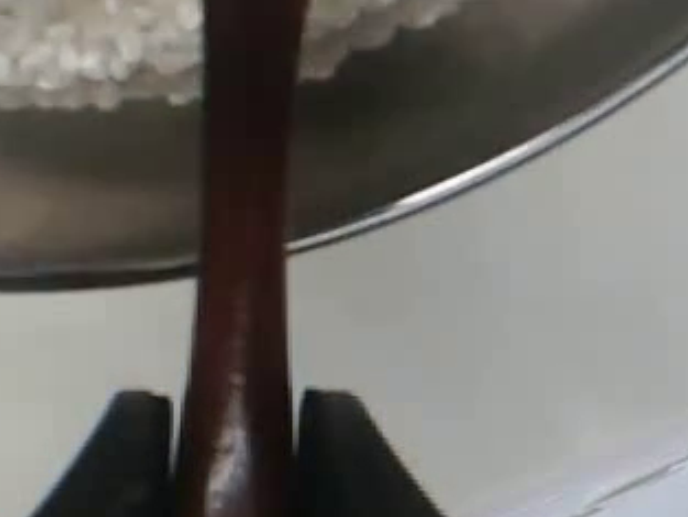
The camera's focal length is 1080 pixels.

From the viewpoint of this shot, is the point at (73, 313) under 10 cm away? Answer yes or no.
No
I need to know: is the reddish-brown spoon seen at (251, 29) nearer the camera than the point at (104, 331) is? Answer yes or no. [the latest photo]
Yes
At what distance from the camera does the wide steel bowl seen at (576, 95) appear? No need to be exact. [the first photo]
The camera is 13 cm from the wide steel bowl seen at (576, 95).
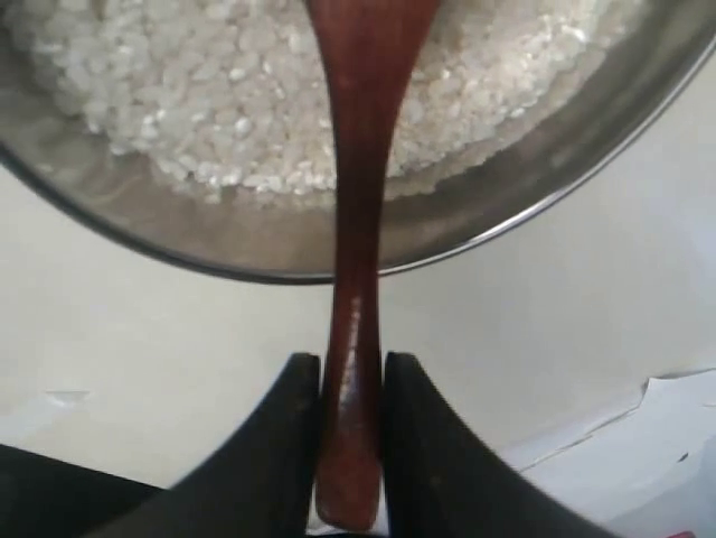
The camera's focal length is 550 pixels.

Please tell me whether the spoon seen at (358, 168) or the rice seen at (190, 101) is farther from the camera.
Looks like the rice.
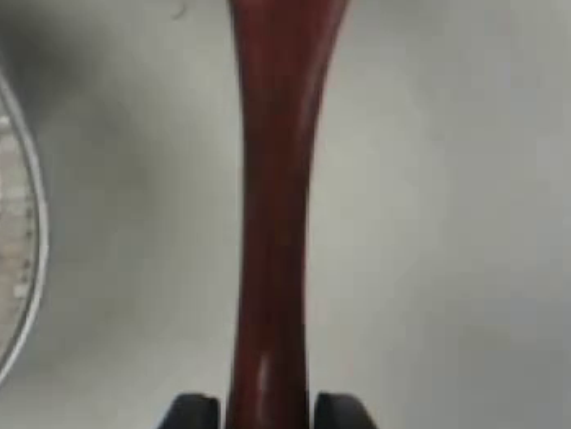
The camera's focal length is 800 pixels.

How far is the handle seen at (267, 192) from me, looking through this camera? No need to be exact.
The handle seen at (267, 192) sits about 9 cm away.
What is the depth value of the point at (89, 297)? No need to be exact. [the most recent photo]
I'd estimate 23 cm.
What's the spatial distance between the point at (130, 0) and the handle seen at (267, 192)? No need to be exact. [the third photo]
That's roughly 11 cm.
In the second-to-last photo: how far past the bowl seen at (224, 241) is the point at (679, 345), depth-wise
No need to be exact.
26 cm more distance.
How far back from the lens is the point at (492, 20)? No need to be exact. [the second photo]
Somewhere near 12 cm.
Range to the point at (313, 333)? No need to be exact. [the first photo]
That's 29 cm.
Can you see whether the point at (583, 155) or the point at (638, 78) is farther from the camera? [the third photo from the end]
The point at (583, 155) is further.
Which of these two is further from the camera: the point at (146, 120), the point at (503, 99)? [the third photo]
the point at (503, 99)
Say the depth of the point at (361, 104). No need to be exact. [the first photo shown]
13 cm from the camera.
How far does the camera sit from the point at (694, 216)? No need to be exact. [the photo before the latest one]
Its depth is about 27 cm.
